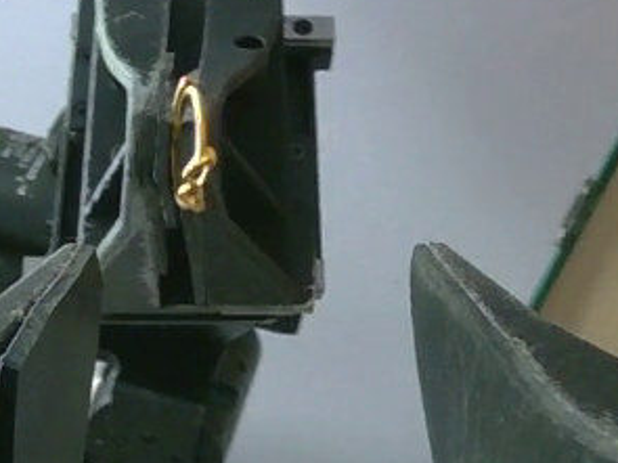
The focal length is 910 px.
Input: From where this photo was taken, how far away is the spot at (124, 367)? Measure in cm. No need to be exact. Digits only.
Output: 34
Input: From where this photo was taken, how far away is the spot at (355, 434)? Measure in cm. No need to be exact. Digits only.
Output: 77
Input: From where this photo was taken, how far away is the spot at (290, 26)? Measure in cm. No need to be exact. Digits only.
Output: 27
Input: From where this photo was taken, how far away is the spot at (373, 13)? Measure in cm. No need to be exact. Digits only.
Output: 69
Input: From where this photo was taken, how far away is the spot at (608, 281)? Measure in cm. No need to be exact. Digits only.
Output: 39
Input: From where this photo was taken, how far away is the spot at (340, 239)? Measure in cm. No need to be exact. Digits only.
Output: 74
